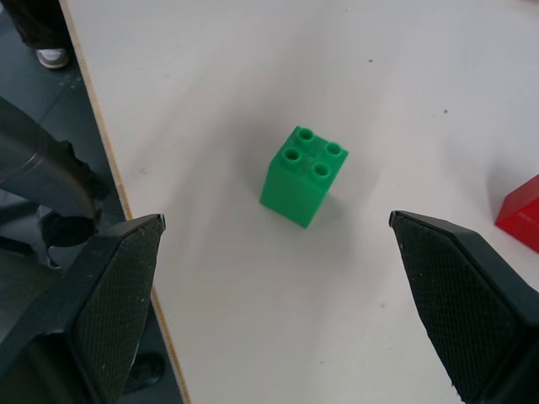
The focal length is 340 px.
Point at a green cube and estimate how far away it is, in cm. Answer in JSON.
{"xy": [304, 168], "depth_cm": 16.3}
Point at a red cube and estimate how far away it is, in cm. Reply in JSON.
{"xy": [517, 219], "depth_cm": 18.9}
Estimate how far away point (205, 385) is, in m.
0.14
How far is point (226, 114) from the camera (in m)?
0.23
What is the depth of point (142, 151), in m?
0.20
